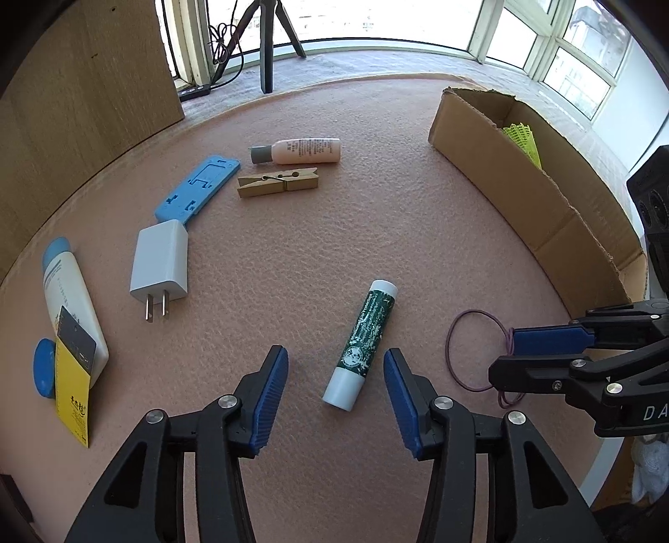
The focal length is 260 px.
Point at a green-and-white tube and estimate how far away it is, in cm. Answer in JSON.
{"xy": [347, 379], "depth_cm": 11.7}
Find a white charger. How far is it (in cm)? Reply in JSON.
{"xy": [159, 277], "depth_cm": 12.1}
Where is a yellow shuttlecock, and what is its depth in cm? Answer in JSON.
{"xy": [519, 133], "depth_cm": 16.9}
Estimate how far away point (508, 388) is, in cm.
10.1
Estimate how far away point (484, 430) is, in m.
0.06
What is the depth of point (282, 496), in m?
0.10
